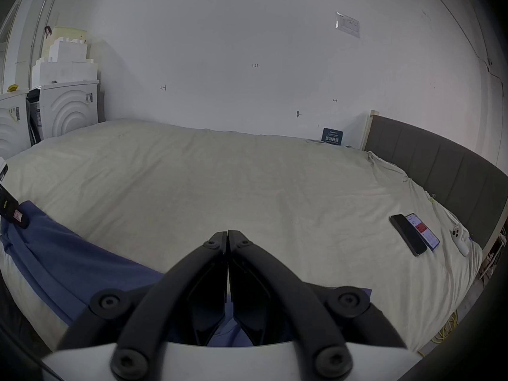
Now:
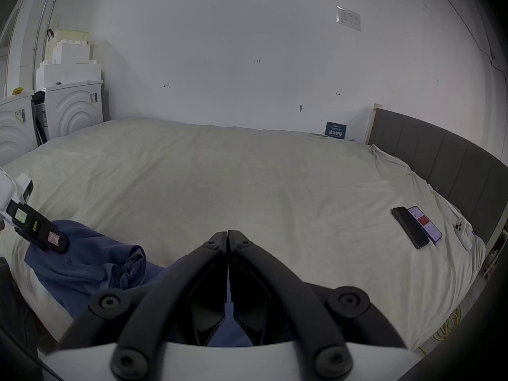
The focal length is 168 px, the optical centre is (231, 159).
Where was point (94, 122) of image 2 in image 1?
[89, 123]
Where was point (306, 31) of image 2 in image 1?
[305, 37]
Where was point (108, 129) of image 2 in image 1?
[102, 130]
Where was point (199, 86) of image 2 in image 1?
[196, 89]
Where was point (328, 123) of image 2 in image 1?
[325, 129]
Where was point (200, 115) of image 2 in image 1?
[196, 118]
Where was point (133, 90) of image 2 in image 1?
[129, 92]
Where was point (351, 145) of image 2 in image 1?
[348, 151]
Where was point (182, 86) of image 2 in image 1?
[178, 88]
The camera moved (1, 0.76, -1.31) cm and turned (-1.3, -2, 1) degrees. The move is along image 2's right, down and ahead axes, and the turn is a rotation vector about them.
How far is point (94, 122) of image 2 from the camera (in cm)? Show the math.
Match in image 1: (89, 123)
Lens distortion: too large to triangulate
Depth ≈ 105.4 cm
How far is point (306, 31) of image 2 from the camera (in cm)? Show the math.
Match in image 1: (305, 37)
Lens distortion: too large to triangulate
Depth ≈ 86.6 cm
